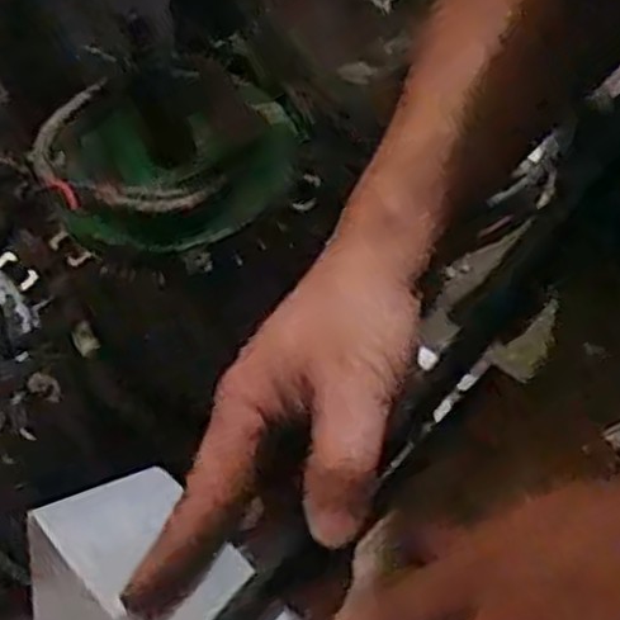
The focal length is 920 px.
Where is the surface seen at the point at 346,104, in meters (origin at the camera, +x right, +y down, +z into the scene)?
(0.025, -0.140, 0.632)

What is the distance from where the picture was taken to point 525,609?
26.6 centimetres

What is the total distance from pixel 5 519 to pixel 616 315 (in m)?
0.33

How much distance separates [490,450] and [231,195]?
18.7cm

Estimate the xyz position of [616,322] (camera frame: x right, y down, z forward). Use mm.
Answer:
(114, 5, 344)

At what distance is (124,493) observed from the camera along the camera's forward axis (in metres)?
0.37

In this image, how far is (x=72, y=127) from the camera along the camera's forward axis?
1.577 feet

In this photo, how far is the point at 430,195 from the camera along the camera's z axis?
14.14 inches

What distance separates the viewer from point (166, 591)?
1.111 feet

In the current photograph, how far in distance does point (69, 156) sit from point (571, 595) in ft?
1.11

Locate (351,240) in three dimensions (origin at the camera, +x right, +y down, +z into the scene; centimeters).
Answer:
(1.7, -2.8, 37.0)

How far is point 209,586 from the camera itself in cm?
33.9

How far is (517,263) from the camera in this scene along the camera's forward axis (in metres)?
0.35

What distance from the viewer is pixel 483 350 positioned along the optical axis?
0.35 meters

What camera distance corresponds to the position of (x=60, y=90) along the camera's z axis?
0.70m

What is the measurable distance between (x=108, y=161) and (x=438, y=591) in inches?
11.93
